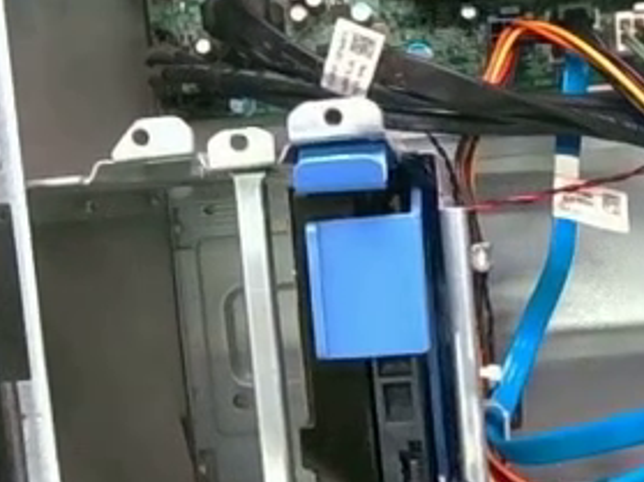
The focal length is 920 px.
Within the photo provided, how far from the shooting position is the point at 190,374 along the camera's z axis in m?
0.34

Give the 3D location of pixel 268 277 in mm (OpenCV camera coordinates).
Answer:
(-10, 7, 177)

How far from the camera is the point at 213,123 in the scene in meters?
0.32

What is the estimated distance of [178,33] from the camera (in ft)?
1.02

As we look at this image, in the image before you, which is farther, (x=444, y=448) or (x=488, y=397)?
(x=488, y=397)

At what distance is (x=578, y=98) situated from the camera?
0.25 meters

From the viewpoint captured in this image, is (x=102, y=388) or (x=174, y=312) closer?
(x=102, y=388)

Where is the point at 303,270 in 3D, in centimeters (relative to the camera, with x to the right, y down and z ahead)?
(-0.3, 0.6, 17.3)

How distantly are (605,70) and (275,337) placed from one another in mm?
132

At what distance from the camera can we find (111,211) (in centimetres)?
27.4

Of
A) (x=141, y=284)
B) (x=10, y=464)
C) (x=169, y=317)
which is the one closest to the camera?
(x=10, y=464)

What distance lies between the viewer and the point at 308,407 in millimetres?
180

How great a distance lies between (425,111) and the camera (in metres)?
0.24

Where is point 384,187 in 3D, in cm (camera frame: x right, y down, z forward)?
(1.1, -1.0, 16.6)

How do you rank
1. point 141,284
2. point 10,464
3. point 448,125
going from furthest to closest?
point 141,284 → point 448,125 → point 10,464

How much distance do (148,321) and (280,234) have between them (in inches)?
5.20

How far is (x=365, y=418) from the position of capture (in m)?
0.18

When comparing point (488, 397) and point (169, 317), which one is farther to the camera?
point (169, 317)

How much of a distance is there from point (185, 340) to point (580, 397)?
14.3cm

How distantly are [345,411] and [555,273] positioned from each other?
0.10 m

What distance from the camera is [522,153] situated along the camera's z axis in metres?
0.31

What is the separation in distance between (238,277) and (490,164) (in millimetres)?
98

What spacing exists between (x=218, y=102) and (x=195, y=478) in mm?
131
